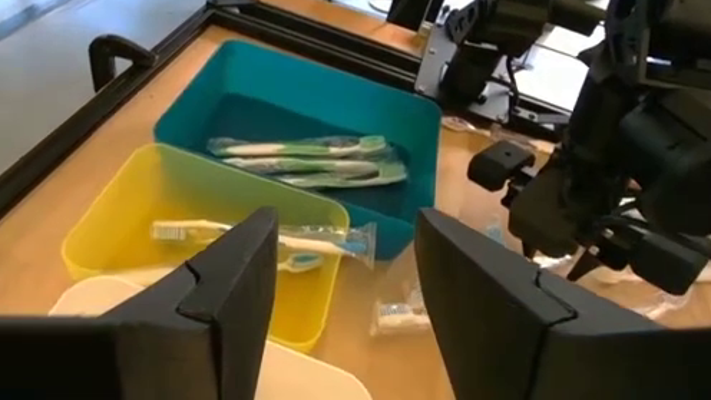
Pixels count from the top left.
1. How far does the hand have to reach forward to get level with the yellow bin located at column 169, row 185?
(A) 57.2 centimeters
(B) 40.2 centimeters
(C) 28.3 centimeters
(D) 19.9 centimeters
C
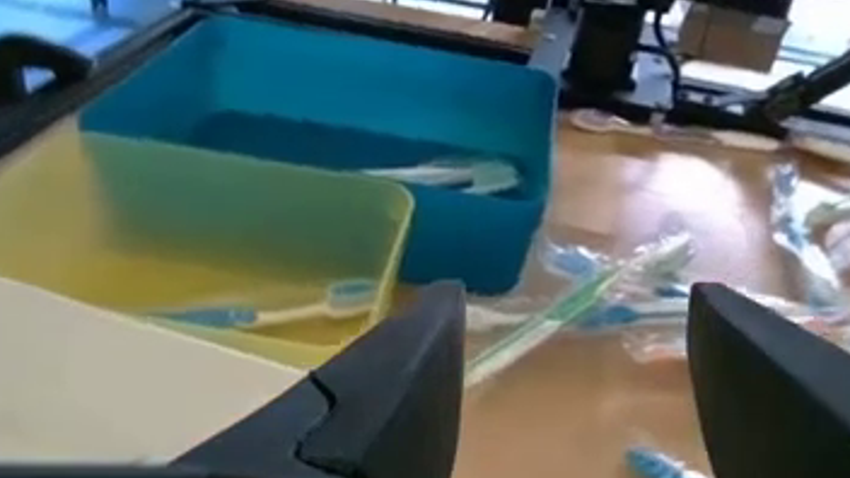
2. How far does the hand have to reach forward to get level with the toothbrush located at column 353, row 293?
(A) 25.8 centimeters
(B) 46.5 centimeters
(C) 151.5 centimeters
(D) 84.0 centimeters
A
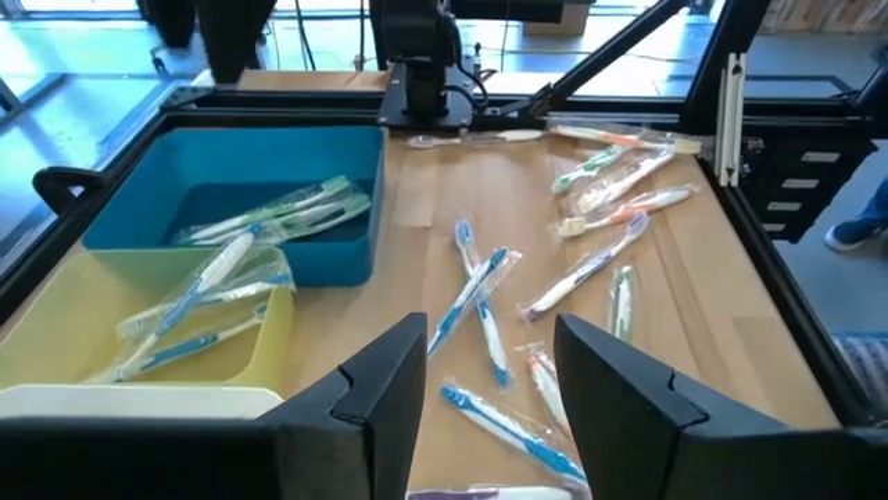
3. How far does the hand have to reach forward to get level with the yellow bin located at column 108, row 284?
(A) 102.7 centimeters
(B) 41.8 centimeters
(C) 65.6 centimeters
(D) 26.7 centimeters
D
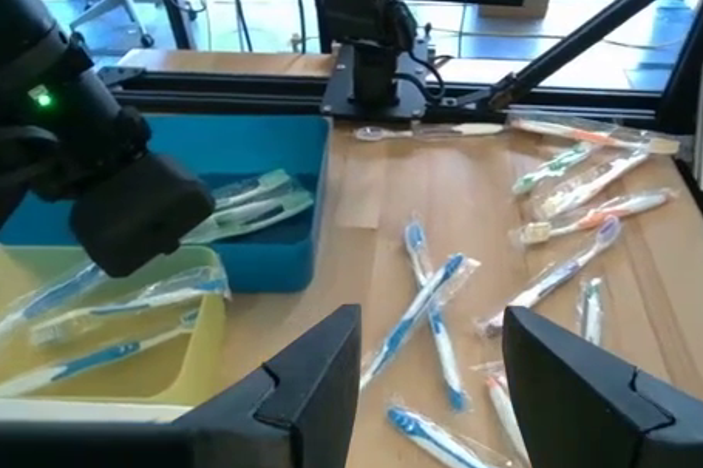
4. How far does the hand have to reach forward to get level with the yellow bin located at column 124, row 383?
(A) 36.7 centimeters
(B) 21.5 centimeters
B
